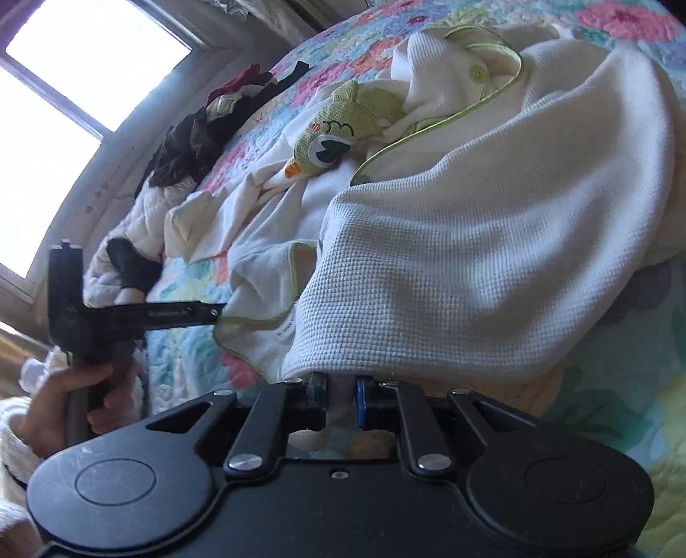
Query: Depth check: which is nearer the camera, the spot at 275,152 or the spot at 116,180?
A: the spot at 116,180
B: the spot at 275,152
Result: B
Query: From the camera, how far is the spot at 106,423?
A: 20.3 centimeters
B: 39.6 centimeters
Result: A
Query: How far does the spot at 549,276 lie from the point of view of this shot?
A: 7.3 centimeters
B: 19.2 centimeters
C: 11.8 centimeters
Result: C
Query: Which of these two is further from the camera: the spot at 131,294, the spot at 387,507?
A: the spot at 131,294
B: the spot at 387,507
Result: A
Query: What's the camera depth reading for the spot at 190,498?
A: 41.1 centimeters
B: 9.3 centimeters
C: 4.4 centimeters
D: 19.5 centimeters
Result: C
